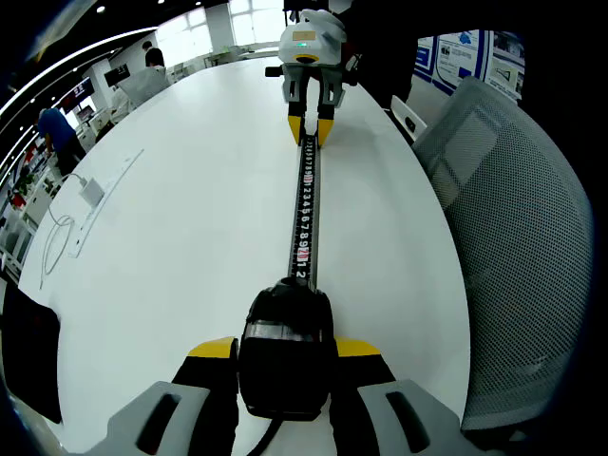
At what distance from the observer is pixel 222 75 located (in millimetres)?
737

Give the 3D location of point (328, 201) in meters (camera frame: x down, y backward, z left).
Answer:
(-0.044, -0.226, -0.041)

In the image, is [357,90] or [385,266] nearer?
[385,266]

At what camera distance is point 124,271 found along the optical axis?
0.189 m

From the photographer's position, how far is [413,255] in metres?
0.186

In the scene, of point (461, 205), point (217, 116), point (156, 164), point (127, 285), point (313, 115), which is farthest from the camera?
point (217, 116)

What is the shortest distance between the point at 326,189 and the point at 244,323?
0.569 feet

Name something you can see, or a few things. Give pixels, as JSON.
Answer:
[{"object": "grey mesh chair", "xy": [513, 237]}]

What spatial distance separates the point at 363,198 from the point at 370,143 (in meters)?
0.137

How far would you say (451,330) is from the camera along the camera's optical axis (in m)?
0.140

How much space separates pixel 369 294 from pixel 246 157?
0.249m

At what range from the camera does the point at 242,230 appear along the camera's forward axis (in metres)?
0.210

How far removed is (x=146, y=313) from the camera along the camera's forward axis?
0.163 meters

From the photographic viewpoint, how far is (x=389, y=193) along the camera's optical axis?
0.762ft

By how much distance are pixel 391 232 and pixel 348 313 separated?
10.2 centimetres

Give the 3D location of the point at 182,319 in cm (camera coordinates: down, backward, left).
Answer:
(7.5, -16.1, 10.4)

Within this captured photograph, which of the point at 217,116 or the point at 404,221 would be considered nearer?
the point at 404,221

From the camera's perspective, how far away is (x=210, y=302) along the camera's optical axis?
0.170m
